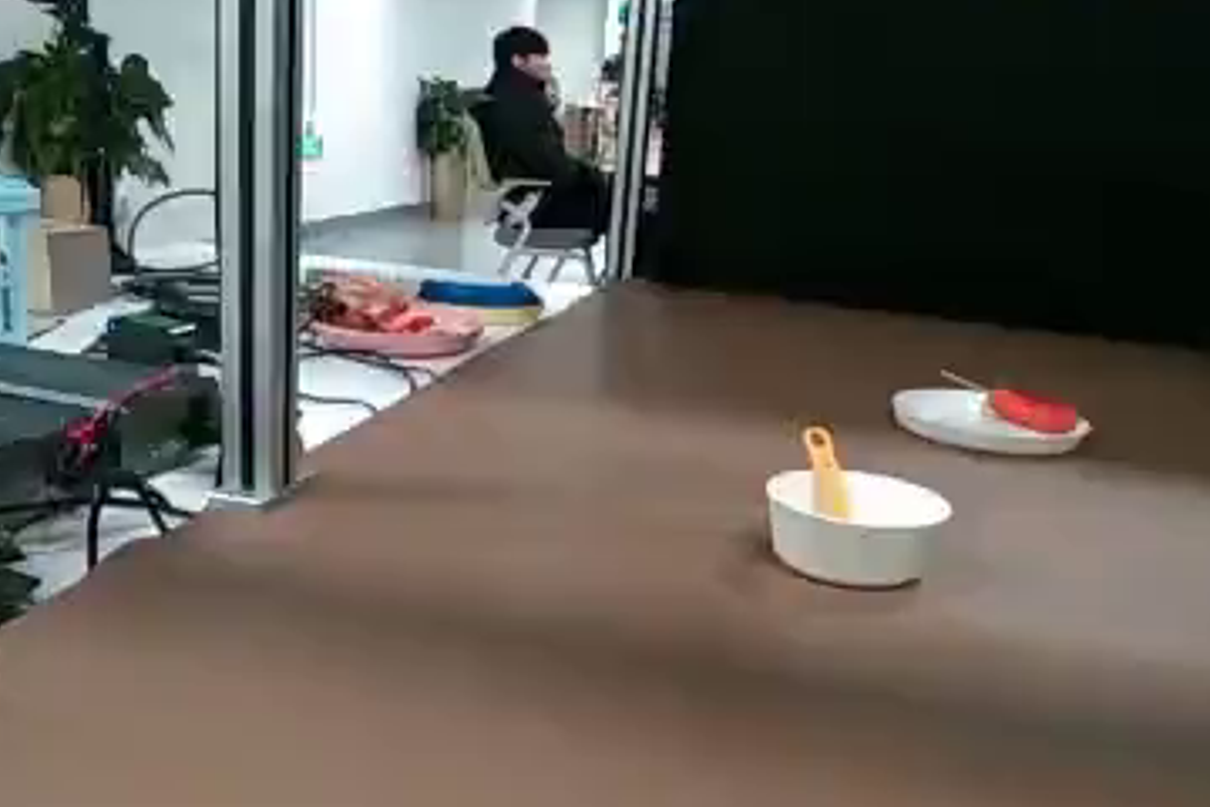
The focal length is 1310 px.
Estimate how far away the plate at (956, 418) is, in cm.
117.6
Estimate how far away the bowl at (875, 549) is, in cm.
81.8
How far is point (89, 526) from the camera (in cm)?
78.3
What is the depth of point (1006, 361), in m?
1.59
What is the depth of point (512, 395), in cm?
124.2
